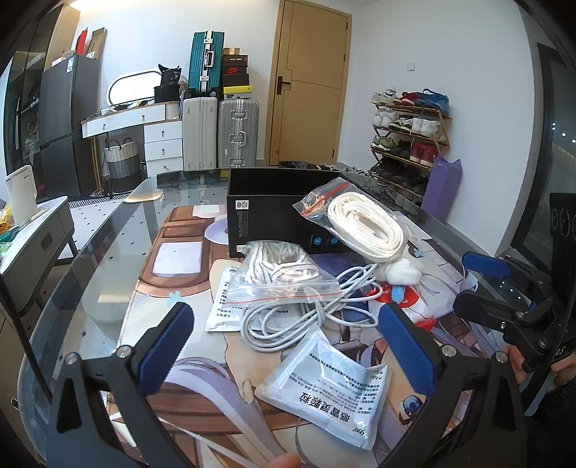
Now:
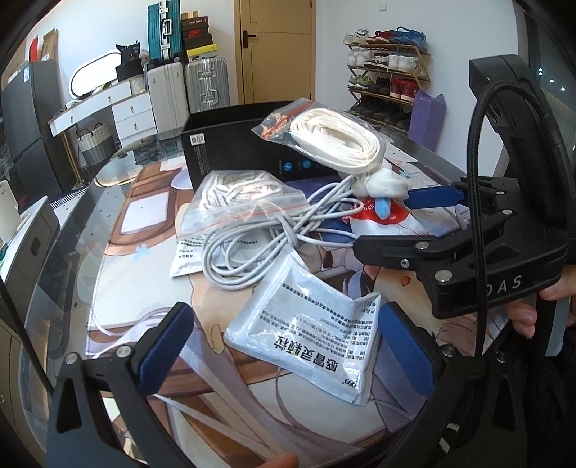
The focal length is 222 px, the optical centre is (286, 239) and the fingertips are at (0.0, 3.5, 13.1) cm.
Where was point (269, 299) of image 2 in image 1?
[297, 364]
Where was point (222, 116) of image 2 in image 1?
[262, 179]
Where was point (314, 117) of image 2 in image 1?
[349, 202]
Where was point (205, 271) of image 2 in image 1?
[242, 334]
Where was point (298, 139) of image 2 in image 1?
[334, 223]
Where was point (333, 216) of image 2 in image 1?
[357, 300]
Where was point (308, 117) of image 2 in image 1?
[344, 201]
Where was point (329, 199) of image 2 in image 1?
[356, 286]
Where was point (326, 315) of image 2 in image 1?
[342, 379]
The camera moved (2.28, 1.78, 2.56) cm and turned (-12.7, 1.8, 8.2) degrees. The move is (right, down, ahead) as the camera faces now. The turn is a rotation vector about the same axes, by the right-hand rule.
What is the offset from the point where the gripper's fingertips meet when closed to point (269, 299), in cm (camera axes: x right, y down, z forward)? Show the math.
Match in image 1: (297, 364)
Lens distortion: too large to triangulate
Estimated depth ~ 11.9 cm
Right of the camera = (x - centre x) * depth / focal length = (269 - 286) * 11.9 / 222 = -0.9 cm
Down from the camera = (y - centre y) * depth / focal length = (299 - 239) * 11.9 / 222 = 3.2 cm
From the fingertips = (right, down, depth) - fingertips = (-0.9, 3.2, 11.9) - (0.0, 3.5, 13.1) = (-0.9, -0.3, -1.2) cm
Between the fingers? yes
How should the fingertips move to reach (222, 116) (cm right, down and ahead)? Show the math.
Match in image 1: (262, 179)
Lens distortion: too large to triangulate
Estimated depth ~ 26.1 cm
Right of the camera ~ -8.9 cm
Down from the camera ~ -16.9 cm
From the fingertips = (right, down, depth) - fingertips = (-8.9, -16.9, 26.1) - (0.0, 3.5, 13.1) = (-8.9, -20.4, 13.0) cm
Between the fingers? no
